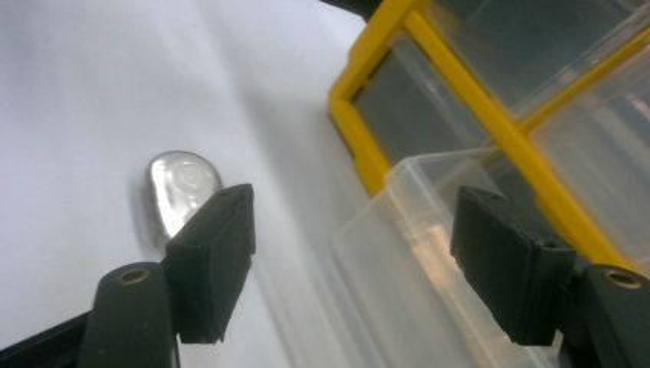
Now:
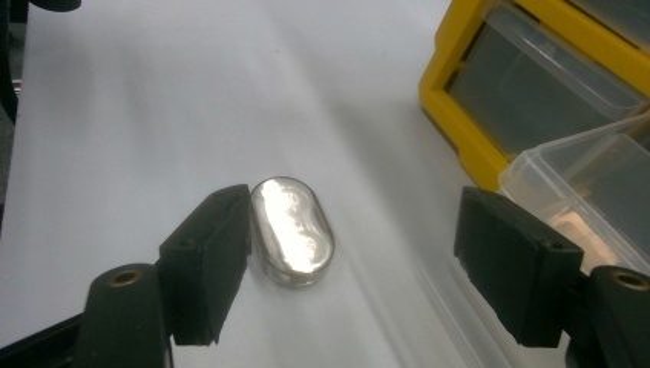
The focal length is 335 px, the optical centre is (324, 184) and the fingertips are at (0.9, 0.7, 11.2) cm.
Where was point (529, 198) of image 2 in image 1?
[404, 204]
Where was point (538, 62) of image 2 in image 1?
[426, 93]
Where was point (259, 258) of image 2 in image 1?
[151, 230]
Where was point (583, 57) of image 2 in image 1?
[456, 97]
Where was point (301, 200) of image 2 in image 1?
[203, 178]
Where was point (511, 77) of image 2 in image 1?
[405, 101]
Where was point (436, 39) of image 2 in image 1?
[349, 54]
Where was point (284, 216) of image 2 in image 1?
[183, 191]
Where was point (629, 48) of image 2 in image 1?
[485, 96]
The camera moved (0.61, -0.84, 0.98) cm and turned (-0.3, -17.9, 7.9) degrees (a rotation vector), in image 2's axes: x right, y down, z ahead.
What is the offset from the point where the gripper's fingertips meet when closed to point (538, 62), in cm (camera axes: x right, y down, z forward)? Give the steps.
In image 1: (426, 93)
Lens distortion: small
Without the rotation = (426, 93) rotated by (0.3, 17.9, -7.9) degrees = (540, 53)
Shift in y = 53 - 62 = -9 px, too small to triangulate
Depth by eye ≈ 19.9 cm
Right of the camera ≈ 12.9 cm
Down from the camera ≈ -7.4 cm
From the fingertips = (right, down, depth) - fingertips = (12.9, -7.4, 19.9) - (0.9, 0.7, 11.2) = (12.0, -8.1, 8.7) cm
Between the fingers? no
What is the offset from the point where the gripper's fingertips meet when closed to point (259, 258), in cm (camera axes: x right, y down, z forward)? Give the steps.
In image 1: (151, 230)
Lens distortion: small
Without the rotation = (151, 230) rotated by (0.3, 17.9, -7.9) degrees = (275, 238)
Shift in y = 238 - 258 = -20 px
Pixels from centre = 238 - 184 = 54 px
Depth = (focal length × move down - pixels from centre × move ahead) / shift = (335 × (-0.84) - 54 × 0.98) / (-20) = (-281.4 - 52.92) / (-20) = -334.32 / (-20) = 16.7 cm
Right of the camera = (x - centre x) × depth / focal length = (259 - 324) × 16.7 / 335 = -3.2 cm
Down from the camera = (y - centre y) × depth / focal length = (258 - 184) × 16.7 / 335 = 3.7 cm
From the fingertips = (right, down, depth) - fingertips = (-3.2, 3.7, 16.7) - (0.9, 0.7, 11.2) = (-4.1, 3.0, 5.5) cm
Between the fingers? no
